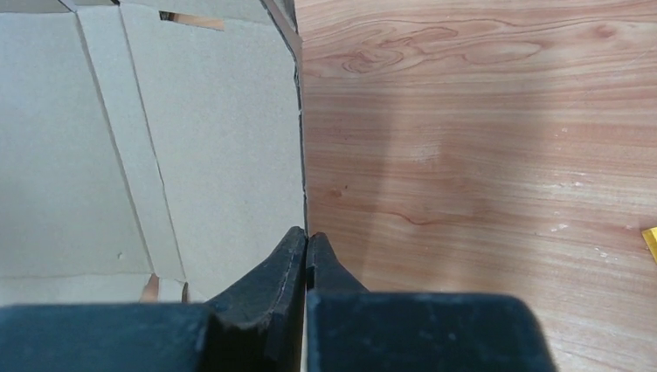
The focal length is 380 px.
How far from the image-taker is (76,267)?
282mm

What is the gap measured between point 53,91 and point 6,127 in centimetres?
4.4

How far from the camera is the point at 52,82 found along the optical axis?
0.694 feet

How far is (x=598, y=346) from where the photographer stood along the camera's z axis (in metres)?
0.18

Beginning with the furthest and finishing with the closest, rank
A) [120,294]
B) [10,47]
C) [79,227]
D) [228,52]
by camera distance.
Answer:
[120,294], [79,227], [10,47], [228,52]

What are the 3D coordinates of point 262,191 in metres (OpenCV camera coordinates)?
(-0.032, 0.003, 0.181)

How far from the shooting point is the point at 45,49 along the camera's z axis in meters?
0.20

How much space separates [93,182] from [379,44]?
0.22 metres

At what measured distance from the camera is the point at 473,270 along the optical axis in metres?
0.22

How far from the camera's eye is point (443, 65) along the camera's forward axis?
0.25 m

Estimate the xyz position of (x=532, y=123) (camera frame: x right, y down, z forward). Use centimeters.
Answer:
(11.8, -3.6, 21.8)

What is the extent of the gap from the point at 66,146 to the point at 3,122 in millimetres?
37

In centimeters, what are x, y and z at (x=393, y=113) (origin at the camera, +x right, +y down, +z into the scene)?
(4.4, -4.9, 25.8)

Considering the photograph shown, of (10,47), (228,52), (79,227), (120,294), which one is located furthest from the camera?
(120,294)

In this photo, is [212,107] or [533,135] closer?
[212,107]

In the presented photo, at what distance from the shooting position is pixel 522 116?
0.22 m

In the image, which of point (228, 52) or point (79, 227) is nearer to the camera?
point (228, 52)

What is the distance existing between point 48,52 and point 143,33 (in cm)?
7.0

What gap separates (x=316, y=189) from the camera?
0.27 m

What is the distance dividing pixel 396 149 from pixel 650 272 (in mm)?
147

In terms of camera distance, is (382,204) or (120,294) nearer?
(382,204)

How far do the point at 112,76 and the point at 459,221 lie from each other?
21.3cm

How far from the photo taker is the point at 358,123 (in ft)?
0.88
